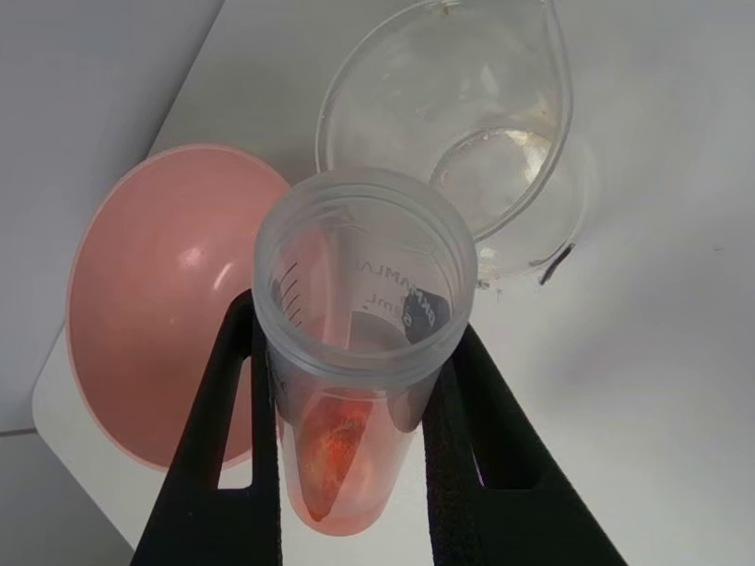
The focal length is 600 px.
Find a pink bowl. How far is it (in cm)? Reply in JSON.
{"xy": [163, 259], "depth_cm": 33.0}
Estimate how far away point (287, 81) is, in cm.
33.7
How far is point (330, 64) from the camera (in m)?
0.324
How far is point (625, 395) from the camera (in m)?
0.248
